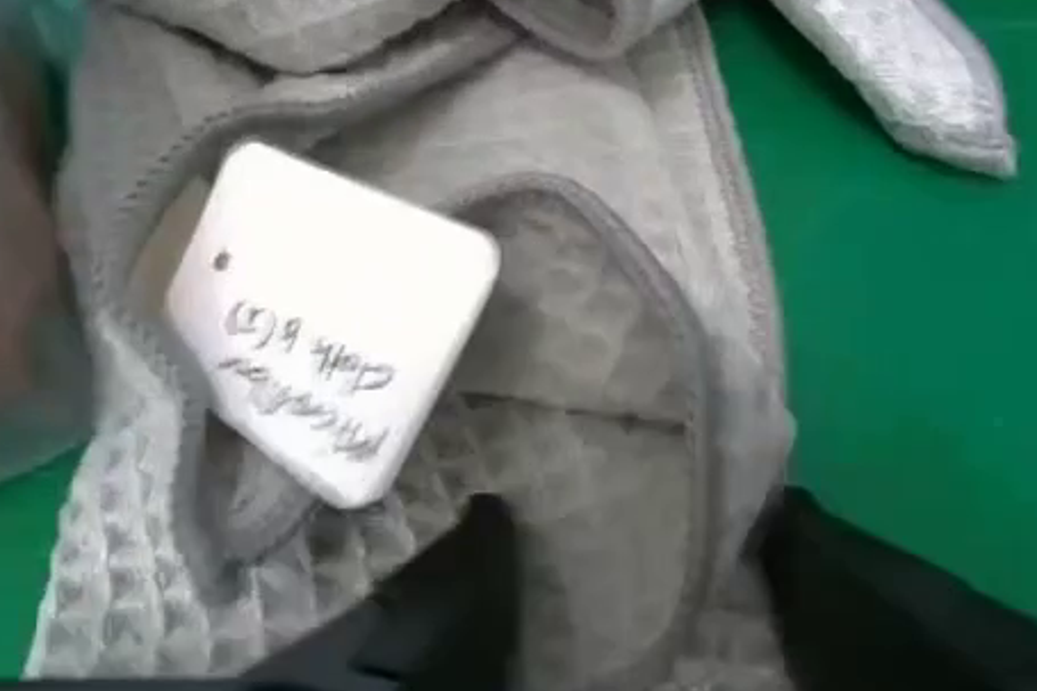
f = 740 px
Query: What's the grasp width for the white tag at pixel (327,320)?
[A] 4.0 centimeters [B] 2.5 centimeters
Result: A
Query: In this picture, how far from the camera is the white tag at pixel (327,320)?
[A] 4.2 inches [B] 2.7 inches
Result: A
